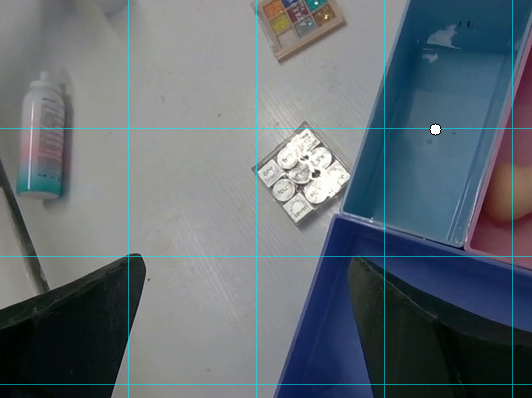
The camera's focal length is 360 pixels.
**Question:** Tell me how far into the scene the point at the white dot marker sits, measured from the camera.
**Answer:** 0.283 m.

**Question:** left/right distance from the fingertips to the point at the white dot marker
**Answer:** 0.144 m right.

